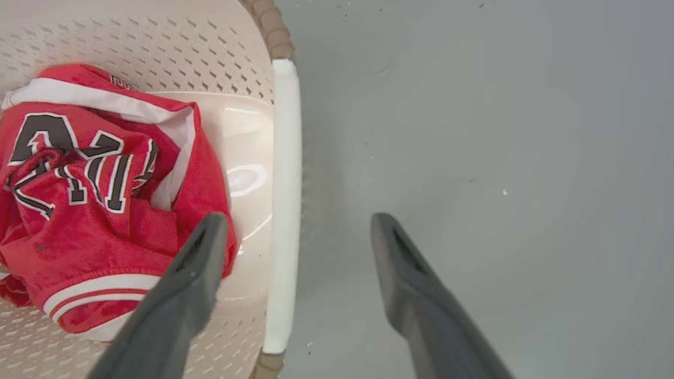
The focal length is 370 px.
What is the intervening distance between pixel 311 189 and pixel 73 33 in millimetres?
217

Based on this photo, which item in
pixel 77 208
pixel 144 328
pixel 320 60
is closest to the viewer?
pixel 144 328

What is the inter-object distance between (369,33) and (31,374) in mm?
367

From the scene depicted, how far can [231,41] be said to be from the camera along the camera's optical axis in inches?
8.93

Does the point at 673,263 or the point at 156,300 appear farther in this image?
the point at 673,263

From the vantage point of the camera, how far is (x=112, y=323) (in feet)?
0.786

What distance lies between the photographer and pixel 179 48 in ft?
0.830

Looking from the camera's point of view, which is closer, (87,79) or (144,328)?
(144,328)

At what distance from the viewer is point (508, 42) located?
32.8cm

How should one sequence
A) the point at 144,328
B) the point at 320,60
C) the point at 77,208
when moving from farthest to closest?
the point at 320,60 > the point at 77,208 > the point at 144,328

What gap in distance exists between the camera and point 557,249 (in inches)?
12.40

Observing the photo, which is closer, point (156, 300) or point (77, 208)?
point (156, 300)

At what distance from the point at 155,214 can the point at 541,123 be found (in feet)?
1.054

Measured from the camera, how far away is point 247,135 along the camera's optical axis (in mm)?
330

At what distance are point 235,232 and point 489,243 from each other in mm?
215

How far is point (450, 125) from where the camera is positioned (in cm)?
32.7

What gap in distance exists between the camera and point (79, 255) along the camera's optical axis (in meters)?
0.232

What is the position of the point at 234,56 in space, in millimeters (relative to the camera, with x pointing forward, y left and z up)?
(243, 69, 90)

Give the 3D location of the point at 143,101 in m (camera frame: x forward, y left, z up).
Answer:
(0.286, 0.159, 0.073)

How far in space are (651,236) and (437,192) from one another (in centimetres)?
16.9

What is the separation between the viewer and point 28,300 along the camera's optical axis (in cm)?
27.3

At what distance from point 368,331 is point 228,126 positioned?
0.219 meters

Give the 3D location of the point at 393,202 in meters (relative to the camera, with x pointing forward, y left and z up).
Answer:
(0.325, -0.047, -0.011)
